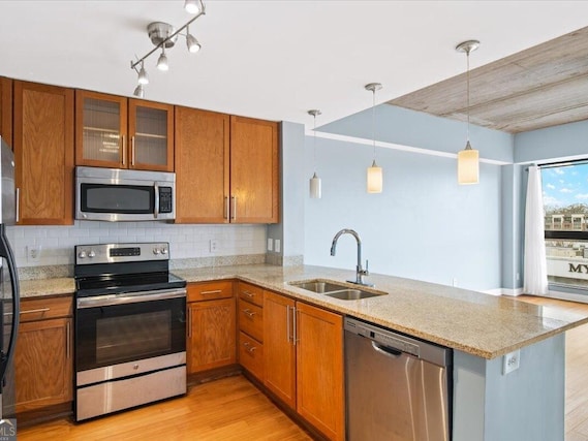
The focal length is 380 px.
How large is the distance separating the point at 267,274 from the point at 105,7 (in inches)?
84.3

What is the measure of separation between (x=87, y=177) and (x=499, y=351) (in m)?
2.76

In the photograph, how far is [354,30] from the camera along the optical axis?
1.92m

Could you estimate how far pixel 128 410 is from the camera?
8.61 feet

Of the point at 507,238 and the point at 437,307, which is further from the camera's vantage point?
the point at 507,238

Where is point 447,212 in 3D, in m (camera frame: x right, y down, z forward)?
(2.28, -0.12, 5.67)

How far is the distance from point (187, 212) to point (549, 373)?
2648mm

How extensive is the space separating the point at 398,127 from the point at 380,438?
3.93 metres

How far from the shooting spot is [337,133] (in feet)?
14.3

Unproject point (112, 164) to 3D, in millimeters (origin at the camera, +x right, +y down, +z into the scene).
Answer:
(-1414, -433, 2866)

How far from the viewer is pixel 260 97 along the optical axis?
9.77ft

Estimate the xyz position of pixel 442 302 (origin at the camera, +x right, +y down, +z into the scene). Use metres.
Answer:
(0.83, 0.46, 2.13)

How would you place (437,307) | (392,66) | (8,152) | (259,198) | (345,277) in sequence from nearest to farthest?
(8,152)
(437,307)
(392,66)
(345,277)
(259,198)

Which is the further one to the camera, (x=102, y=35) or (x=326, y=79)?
(x=326, y=79)

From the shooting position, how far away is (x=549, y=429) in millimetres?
1812

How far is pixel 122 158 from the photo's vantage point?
9.52ft

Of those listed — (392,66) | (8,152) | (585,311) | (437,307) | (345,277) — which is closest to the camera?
(8,152)

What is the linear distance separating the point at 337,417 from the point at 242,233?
2.12m

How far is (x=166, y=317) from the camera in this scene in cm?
277

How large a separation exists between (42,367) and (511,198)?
22.6ft

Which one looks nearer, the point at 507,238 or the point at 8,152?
the point at 8,152

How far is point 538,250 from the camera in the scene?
6330mm

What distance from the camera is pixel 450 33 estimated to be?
196cm
